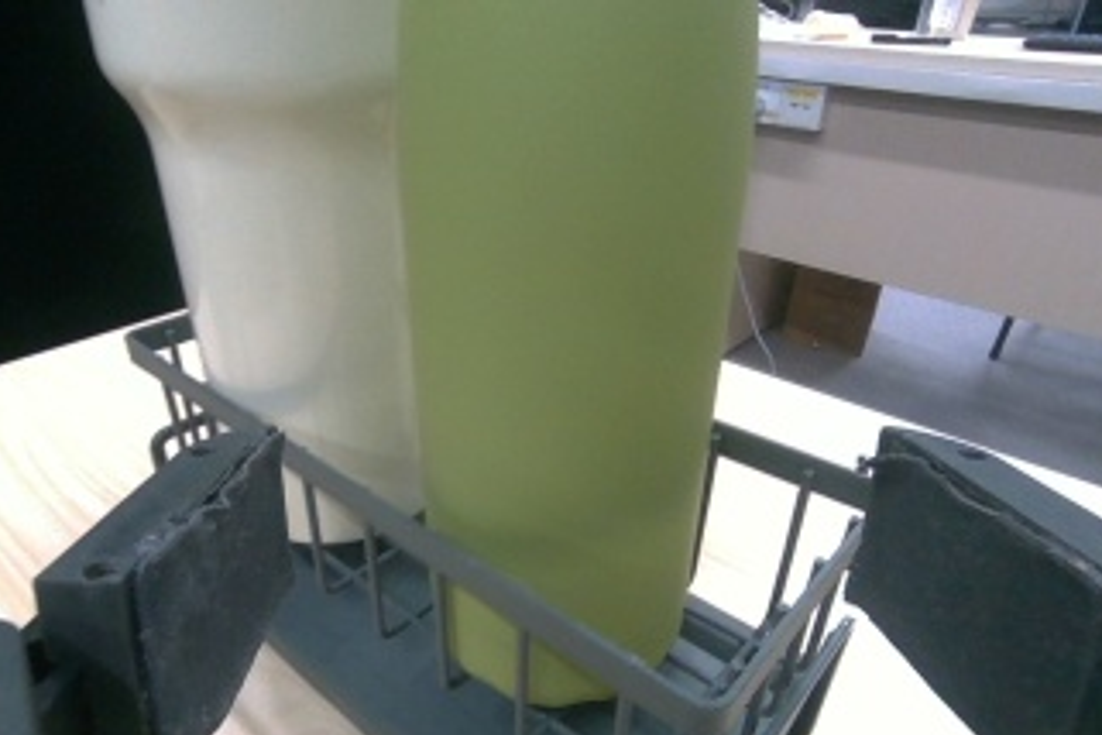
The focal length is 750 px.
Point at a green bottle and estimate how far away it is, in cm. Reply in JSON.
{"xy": [578, 97], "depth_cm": 11.7}
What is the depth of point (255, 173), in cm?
18.5
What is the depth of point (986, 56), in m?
1.330
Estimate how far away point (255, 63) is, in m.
0.166
